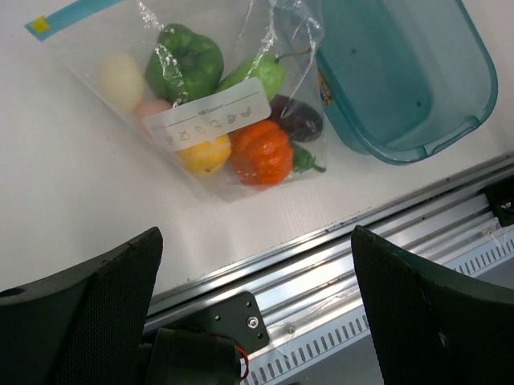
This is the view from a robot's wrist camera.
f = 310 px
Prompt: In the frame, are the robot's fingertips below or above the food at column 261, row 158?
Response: below

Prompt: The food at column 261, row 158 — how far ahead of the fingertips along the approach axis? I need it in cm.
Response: about 15.2 centimeters

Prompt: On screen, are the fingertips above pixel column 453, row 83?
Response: no

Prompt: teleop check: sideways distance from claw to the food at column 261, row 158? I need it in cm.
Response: 0.4 centimeters right

